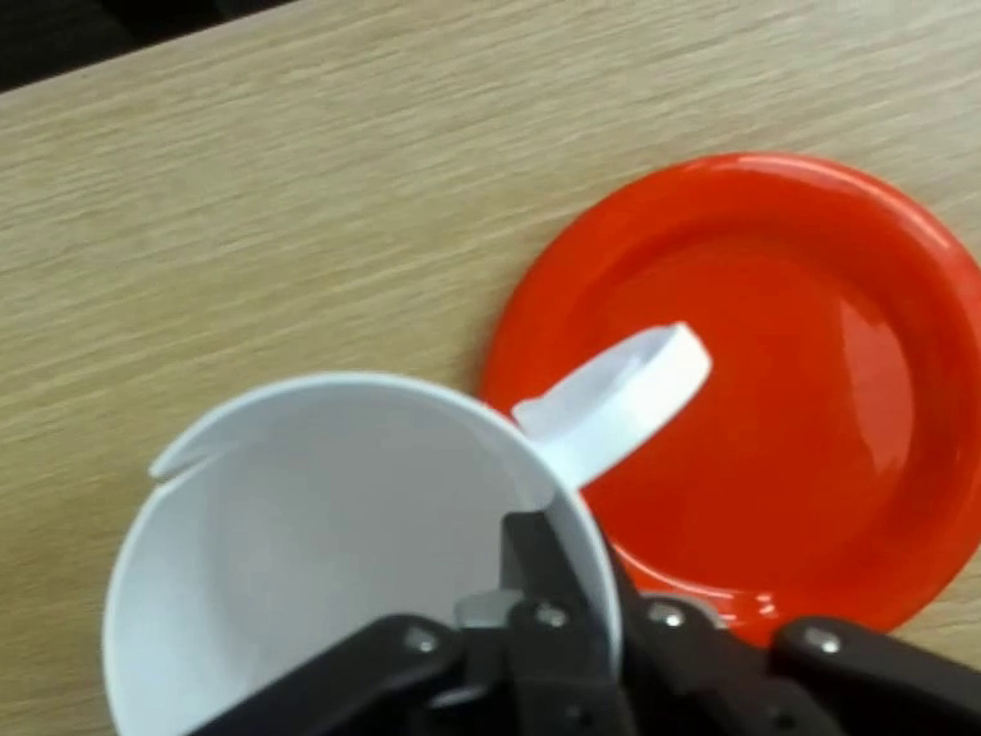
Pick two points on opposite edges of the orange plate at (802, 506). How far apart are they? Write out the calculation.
True span ≈ 13.3 cm
Edges: (615, 192), (942, 587)
Span in pixels = √((942 - 615)² + (587 - 192)²) = 513 px
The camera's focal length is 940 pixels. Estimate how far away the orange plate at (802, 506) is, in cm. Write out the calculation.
Distance = focal length × true span / span in pixels = 940 × 13.3 / 513 = 24.4 cm
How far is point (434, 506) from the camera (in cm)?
19.2
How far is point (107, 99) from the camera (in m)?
0.262
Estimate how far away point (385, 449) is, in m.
0.188
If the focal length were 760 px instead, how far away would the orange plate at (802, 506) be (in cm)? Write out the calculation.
Distance = focal length × true span / span in pixels = 760 × 13.3 / 513 = 19.7 cm
